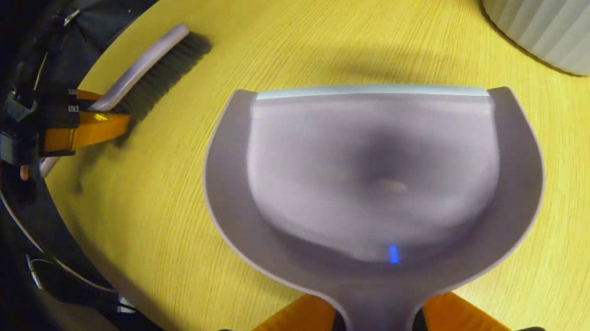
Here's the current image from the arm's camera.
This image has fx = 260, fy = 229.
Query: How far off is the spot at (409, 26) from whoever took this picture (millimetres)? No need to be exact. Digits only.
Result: 179
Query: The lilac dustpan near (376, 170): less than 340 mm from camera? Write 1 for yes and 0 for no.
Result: 1
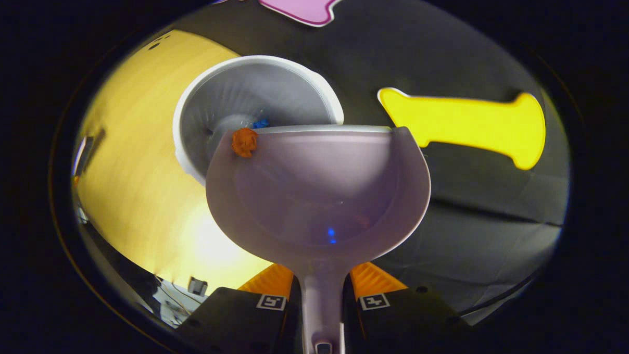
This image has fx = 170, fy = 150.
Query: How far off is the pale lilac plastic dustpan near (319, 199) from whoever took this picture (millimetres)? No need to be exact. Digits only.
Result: 184
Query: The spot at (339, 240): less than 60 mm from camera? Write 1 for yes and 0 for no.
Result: 0
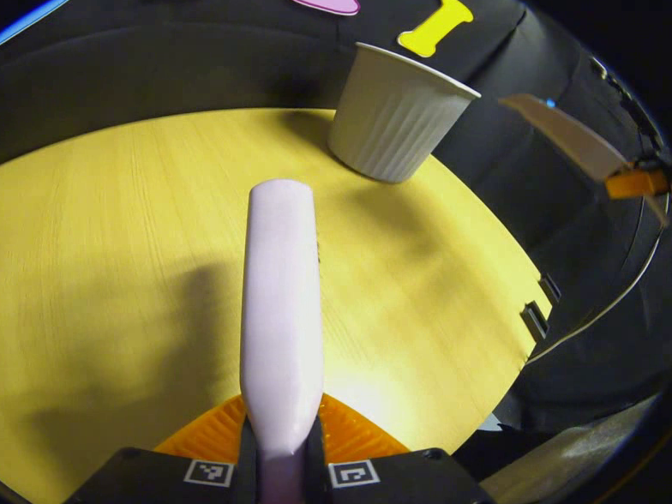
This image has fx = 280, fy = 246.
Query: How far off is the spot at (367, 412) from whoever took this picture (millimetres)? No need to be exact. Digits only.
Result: 217
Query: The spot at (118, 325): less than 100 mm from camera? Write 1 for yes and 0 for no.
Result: 0
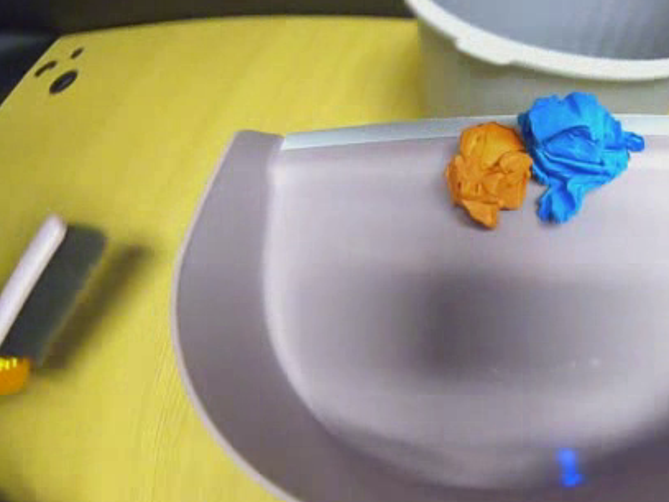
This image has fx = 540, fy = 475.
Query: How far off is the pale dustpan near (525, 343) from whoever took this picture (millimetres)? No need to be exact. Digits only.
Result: 162
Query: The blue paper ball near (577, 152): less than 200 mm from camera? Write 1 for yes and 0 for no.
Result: 1
